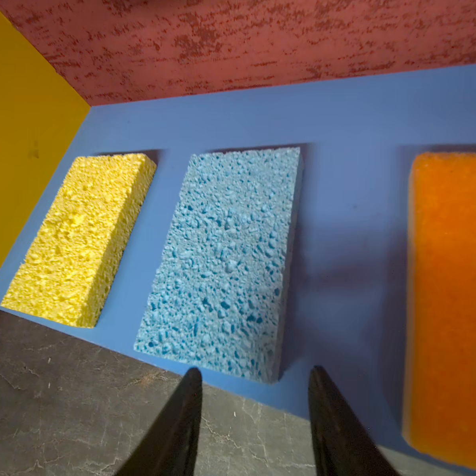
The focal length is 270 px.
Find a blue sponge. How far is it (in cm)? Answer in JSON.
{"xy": [214, 314], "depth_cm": 13.4}
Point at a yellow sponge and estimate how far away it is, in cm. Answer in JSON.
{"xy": [58, 290], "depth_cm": 17.4}
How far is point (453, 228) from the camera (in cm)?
11.2
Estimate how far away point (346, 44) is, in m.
0.310
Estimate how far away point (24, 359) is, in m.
0.361
